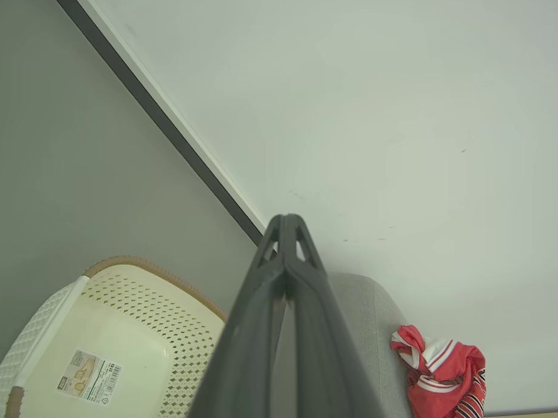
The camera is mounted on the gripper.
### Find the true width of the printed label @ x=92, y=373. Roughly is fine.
0.08 m

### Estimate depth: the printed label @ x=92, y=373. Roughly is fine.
0.44 m

